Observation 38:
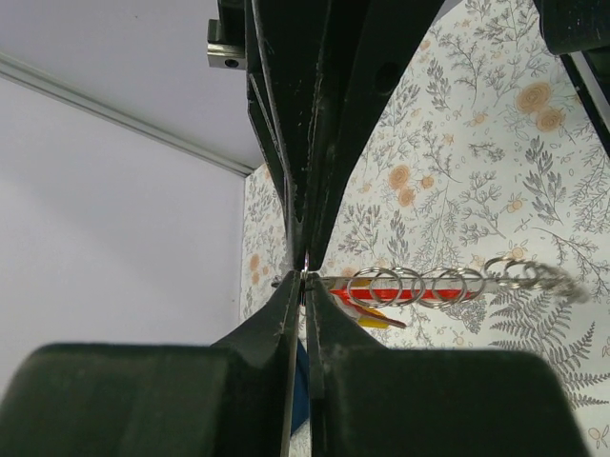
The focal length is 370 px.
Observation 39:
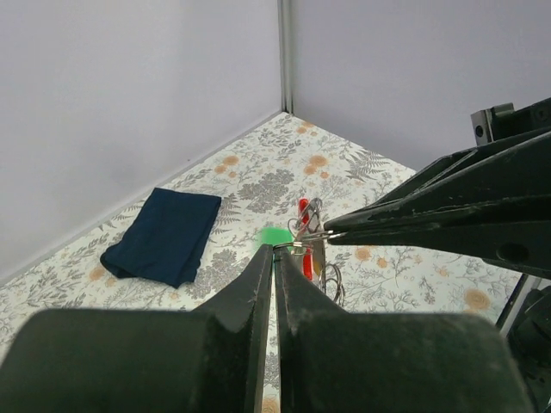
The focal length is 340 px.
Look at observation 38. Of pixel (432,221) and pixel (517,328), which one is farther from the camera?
pixel (432,221)
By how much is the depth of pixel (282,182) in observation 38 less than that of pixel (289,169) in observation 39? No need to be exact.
660 mm
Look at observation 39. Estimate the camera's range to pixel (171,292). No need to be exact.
600 mm
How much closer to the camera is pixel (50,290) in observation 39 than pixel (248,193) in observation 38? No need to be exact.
344 mm
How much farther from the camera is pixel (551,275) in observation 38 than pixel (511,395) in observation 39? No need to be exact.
352 mm
